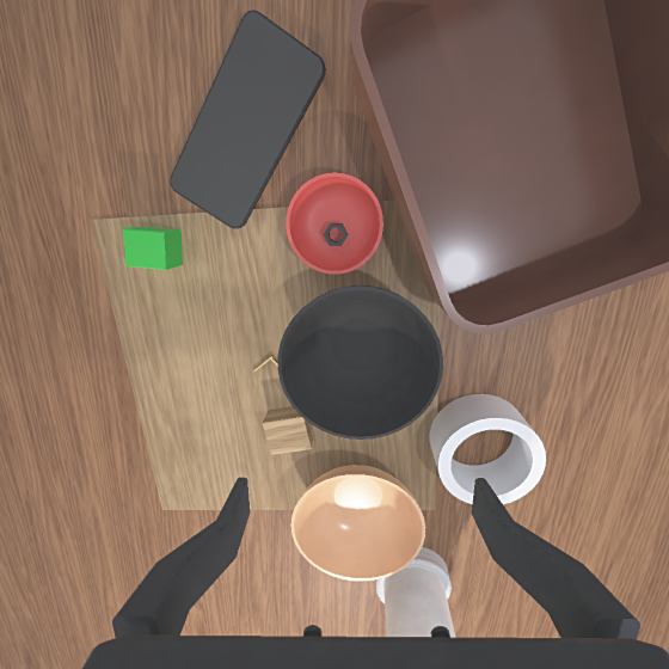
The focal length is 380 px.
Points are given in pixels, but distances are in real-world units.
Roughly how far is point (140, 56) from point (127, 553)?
1.841ft

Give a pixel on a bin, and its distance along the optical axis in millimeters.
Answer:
(521, 146), 315 millimeters

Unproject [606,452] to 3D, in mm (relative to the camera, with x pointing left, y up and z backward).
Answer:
(-291, -126, -404)

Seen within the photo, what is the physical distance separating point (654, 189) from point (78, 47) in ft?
1.61

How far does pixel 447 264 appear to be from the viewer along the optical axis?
1.143 feet

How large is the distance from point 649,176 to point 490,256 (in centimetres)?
13.1

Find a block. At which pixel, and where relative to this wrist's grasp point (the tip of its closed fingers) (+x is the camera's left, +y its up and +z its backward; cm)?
(287,431), offset (6.1, -2.7, -21.7)

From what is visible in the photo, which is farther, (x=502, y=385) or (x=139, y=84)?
(x=502, y=385)

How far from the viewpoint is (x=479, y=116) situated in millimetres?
310

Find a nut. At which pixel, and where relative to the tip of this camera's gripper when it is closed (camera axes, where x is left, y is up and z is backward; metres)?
[327, 234], offset (0.018, 0.163, -0.165)

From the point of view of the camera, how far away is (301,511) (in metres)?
0.41

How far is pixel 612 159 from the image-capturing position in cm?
31.3

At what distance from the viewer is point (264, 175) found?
0.33m

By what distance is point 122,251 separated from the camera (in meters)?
0.37

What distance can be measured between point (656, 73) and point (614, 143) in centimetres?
5.4

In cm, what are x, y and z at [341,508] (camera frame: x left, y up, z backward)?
(-0.8, -20.4, -44.1)

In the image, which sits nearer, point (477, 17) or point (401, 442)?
point (477, 17)

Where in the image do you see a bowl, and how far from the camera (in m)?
(360, 362), 0.383 m

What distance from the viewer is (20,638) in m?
0.56

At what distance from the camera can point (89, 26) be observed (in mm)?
312

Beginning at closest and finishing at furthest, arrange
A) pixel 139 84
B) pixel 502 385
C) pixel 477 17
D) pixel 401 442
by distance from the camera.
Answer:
pixel 477 17, pixel 139 84, pixel 502 385, pixel 401 442
